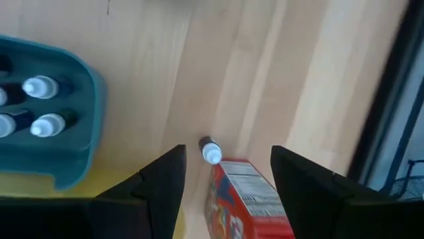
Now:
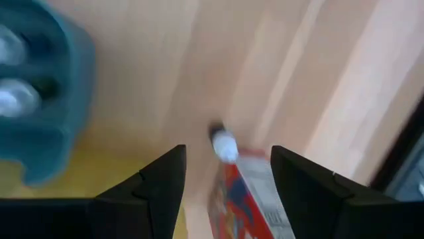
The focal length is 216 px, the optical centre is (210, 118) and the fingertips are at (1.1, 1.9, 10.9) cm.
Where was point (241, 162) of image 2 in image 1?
[227, 167]
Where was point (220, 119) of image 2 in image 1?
[207, 134]
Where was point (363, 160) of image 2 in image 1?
[335, 158]
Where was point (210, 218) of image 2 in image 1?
[206, 220]
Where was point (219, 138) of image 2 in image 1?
[208, 149]
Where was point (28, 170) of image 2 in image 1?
[56, 180]
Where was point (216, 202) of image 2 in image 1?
[210, 204]
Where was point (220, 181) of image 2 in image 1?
[211, 184]
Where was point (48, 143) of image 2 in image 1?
[72, 159]
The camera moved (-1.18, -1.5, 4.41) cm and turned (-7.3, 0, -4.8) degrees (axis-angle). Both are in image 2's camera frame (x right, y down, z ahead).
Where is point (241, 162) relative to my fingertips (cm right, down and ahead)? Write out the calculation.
Match in image 1: (227, 167)
Lens distortion: small
Without the rotation = (227, 167) rotated by (7.3, 0, 4.8) degrees = (224, 140)
Shift in y = 140 - 162 = -22 px
Pixels from centre = 140 - 118 = 22 px
Depth = (focal length × move down - pixels from centre × move ahead) / shift = (216 × (-1.5) - 22 × 4.41) / (-22) = (-324 - 97.02) / (-22) = -421.02 / (-22) = 19.1 cm
Right of the camera = (x - centre x) × depth / focal length = (241 - 210) × 19.1 / 216 = 2.7 cm
Down from the camera = (y - centre y) × depth / focal length = (162 - 118) × 19.1 / 216 = 3.9 cm
From the fingertips = (right, down, depth) - fingertips = (2.7, 3.9, 19.1) - (1.1, 1.9, 10.9) = (1.6, 2.0, 8.2) cm
Between the fingers? no
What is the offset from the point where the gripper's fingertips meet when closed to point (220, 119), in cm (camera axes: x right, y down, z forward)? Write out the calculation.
Match in image 1: (207, 134)
Lens distortion: small
Without the rotation = (207, 134) rotated by (7.3, 0, 4.8) degrees = (207, 106)
Shift in x = 207 - 220 = -13 px
Pixels from centre = 207 - 210 = -3 px
Depth = (focal length × move right - pixels from centre × move ahead) / shift = (216 × (-1.18) - (-3) × 4.41) / (-13) = (-254.88 - (-13.23)) / (-13) = -241.65 / (-13) = 18.6 cm
Right of the camera = (x - centre x) × depth / focal length = (220 - 210) × 18.6 / 216 = 0.9 cm
Down from the camera = (y - centre y) × depth / focal length = (119 - 118) × 18.6 / 216 = 0.1 cm
From the fingertips = (right, down, depth) - fingertips = (0.9, 0.1, 18.6) - (1.1, 1.9, 10.9) = (-0.2, -1.8, 7.7) cm
Between the fingers? no
